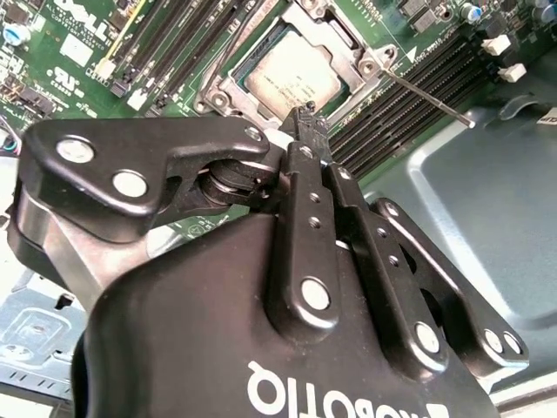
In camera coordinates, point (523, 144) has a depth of 17.5 cm.
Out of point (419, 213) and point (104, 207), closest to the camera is point (104, 207).
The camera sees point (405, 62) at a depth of 18.9 cm.
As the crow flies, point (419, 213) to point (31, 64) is 22.8 cm.
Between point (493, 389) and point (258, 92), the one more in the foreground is point (493, 389).
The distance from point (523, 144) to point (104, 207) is 19.6 cm.
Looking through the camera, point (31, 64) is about 18.4 cm away.
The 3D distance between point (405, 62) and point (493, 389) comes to 16.0 cm.
